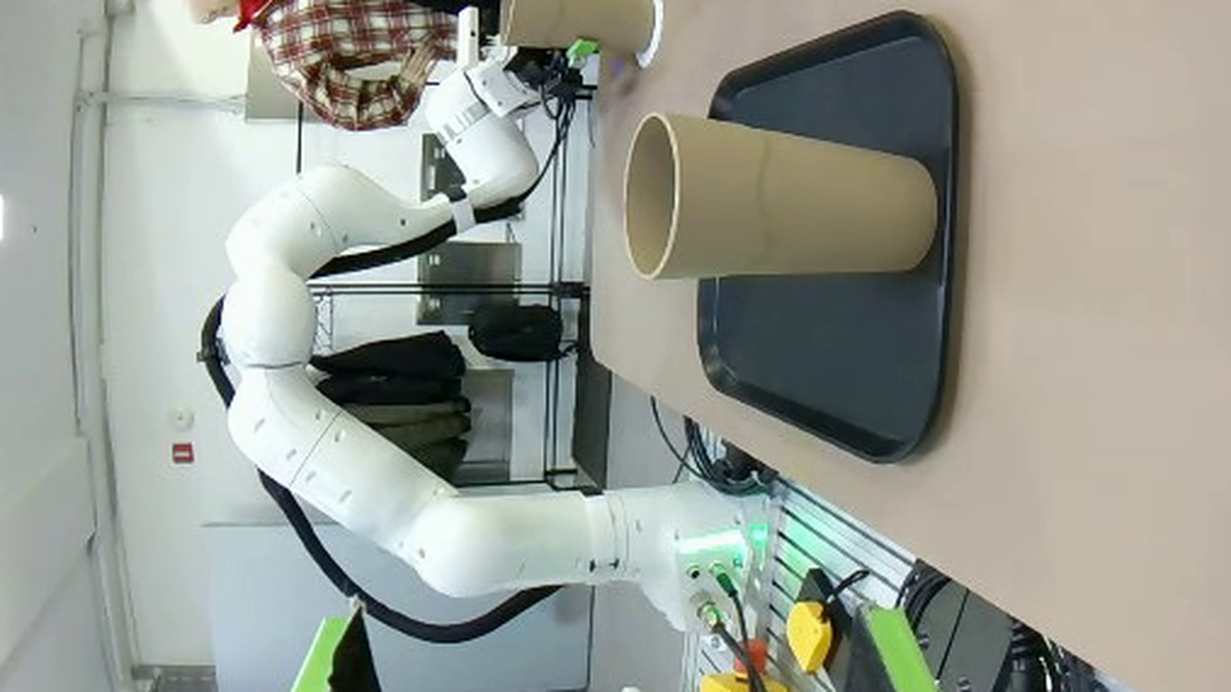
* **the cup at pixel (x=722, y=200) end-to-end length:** 173 millimeters
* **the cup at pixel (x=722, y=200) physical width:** 72 millimeters
